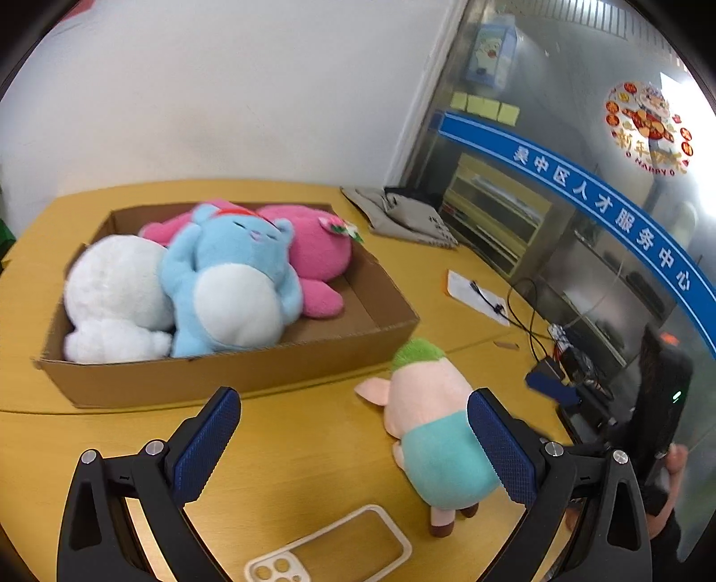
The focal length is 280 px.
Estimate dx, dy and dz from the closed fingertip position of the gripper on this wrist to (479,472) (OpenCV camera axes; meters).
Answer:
(0.107, 0.106, 0.058)

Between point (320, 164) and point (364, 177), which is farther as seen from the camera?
point (364, 177)

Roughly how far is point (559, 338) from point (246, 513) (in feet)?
2.545

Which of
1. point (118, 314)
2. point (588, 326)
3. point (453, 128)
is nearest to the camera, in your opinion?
point (118, 314)

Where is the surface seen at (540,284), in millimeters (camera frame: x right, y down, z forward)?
(578, -77, 714)

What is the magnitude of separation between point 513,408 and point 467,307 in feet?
0.848

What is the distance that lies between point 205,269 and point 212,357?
3.72 inches

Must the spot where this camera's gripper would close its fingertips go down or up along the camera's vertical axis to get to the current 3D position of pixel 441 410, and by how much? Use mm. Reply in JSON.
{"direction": "down", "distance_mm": 60}

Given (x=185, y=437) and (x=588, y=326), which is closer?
(x=185, y=437)

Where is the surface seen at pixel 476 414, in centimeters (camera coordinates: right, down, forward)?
(5.1, 4.3, 10.0)

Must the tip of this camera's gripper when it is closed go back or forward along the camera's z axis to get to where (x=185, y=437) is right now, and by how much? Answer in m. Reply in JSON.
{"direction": "back", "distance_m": 0.060}

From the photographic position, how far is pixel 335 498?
8.89 inches

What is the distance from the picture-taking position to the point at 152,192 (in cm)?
59.3

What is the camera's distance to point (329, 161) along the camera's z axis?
916 millimetres

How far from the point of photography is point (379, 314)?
1.396ft

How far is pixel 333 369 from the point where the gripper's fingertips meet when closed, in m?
0.202

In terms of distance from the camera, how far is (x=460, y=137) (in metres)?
0.859

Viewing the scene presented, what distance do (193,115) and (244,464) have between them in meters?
0.915

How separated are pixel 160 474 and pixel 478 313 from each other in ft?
2.040

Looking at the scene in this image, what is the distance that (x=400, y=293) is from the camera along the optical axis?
14.99 inches

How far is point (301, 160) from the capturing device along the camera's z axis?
0.868 meters

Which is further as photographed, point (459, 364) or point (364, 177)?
point (364, 177)

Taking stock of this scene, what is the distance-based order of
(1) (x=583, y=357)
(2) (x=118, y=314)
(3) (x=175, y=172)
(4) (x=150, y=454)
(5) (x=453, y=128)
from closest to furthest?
(4) (x=150, y=454) < (2) (x=118, y=314) < (1) (x=583, y=357) < (3) (x=175, y=172) < (5) (x=453, y=128)

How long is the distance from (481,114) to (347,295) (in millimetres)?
897

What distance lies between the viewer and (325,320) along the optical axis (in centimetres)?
40.6

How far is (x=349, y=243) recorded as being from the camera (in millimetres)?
431

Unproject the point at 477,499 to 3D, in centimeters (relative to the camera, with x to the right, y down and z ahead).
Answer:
(11.0, 17.0, 18.5)
